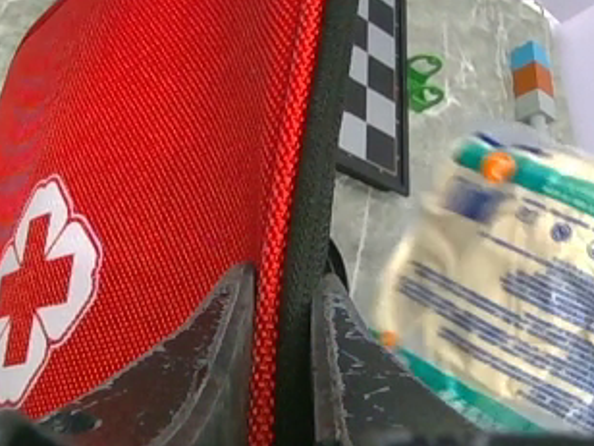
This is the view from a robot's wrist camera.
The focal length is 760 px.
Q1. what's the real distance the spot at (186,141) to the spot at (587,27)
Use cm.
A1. It's about 93.6 cm.

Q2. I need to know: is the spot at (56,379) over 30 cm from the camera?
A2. No

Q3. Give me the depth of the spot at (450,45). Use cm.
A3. Approximately 79.4 cm.

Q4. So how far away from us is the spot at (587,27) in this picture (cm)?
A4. It's 97.7 cm away.

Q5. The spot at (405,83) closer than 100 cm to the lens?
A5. Yes

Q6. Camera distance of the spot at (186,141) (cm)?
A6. About 17.1 cm from the camera.

